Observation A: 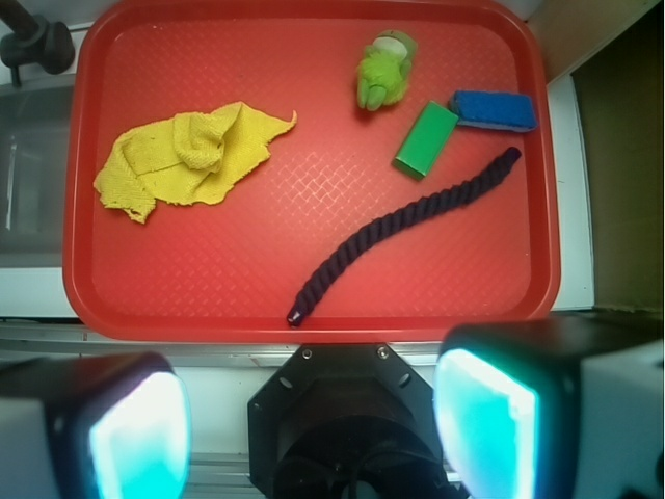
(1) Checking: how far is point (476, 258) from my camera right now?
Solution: Along the camera's viewing axis, point (476, 258) is 0.285 m out.
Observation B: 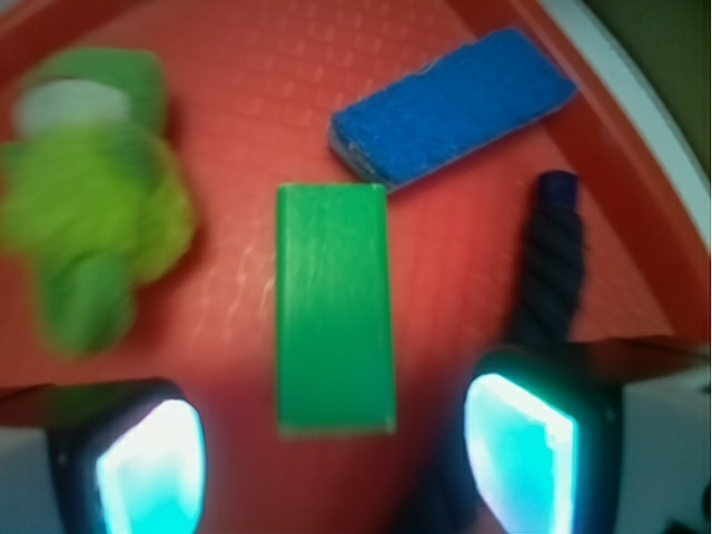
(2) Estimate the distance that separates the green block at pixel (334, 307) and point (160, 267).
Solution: The green block at pixel (334, 307) and point (160, 267) are 0.042 m apart.
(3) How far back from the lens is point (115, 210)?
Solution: The picture puts point (115, 210) at a depth of 0.076 m.
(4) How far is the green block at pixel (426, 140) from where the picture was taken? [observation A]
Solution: The range from the camera to the green block at pixel (426, 140) is 0.275 m.
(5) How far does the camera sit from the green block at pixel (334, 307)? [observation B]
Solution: In camera coordinates, the green block at pixel (334, 307) has a depth of 0.091 m.
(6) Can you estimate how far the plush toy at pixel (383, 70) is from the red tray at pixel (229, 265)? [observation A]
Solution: A string stretched from the red tray at pixel (229, 265) to the plush toy at pixel (383, 70) would measure 0.198 m.
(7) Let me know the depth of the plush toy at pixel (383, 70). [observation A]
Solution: The distance from the camera to the plush toy at pixel (383, 70) comes out to 0.263 m.
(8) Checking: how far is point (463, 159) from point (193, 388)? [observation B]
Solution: The vector from point (463, 159) to point (193, 388) has a length of 0.106 m.
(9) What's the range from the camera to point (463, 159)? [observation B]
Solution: In camera coordinates, point (463, 159) has a depth of 0.116 m.
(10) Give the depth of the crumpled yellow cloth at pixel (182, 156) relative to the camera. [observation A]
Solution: The z-distance from the camera to the crumpled yellow cloth at pixel (182, 156) is 0.255 m.
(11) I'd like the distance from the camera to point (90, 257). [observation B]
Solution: The depth of point (90, 257) is 0.075 m.
